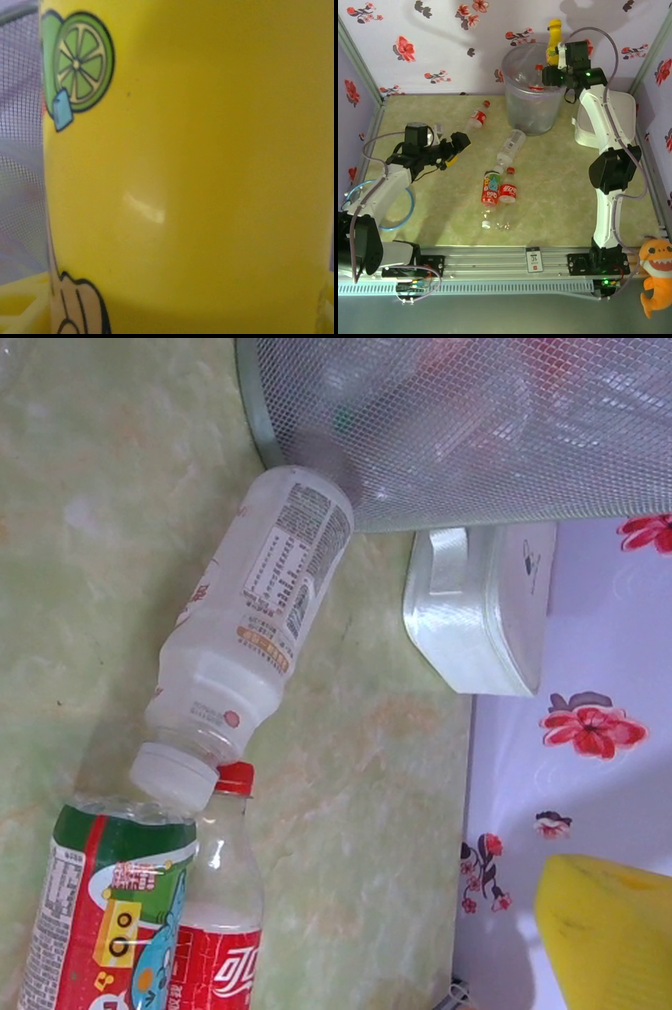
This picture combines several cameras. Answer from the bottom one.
How far above or below the gripper's pointing line is the cola bottle at <220, 926> in the wrist camera image?
A: up by 16.2 centimetres B: down by 16.2 centimetres
-> B: down by 16.2 centimetres
Does the labelled bottle at <108, 912> appear on the left or right relative to the tool tip?
A: left B: right
-> A: left
Tell me whether the labelled bottle at <108, 912> is above or below the gripper axis in the wrist view, and how far.
A: up by 11.2 centimetres B: down by 11.2 centimetres
-> B: down by 11.2 centimetres
